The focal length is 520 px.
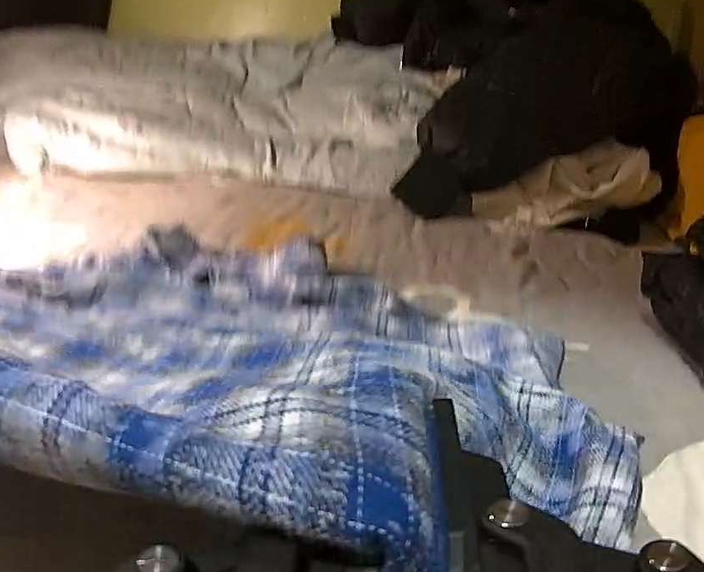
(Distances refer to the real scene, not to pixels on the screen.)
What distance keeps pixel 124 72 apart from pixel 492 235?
31.83 inches

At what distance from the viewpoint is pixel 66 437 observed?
0.091 meters

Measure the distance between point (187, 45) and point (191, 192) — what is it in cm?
52.7

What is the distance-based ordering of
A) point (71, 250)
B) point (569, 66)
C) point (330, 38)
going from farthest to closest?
point (330, 38) > point (569, 66) > point (71, 250)

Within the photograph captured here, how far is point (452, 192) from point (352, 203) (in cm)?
14.4

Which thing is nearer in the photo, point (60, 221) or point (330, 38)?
point (60, 221)

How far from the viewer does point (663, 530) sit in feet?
0.658

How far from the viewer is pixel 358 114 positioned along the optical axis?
0.854 meters

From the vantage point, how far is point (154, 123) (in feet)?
2.738

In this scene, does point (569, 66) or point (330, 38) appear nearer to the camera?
point (569, 66)

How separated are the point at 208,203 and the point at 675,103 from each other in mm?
803

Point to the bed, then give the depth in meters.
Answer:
[666, 406], 0.304 meters

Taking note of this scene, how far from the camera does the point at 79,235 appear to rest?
0.574 meters

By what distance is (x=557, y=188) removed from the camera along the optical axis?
71.5 cm

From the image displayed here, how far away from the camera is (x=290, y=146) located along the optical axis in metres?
0.841

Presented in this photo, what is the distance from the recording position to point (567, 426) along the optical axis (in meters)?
0.168

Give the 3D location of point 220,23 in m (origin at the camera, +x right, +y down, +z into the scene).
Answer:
(-0.319, -0.601, 1.064)

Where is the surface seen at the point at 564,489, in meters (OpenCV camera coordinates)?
(0.069, 0.068, 0.150)
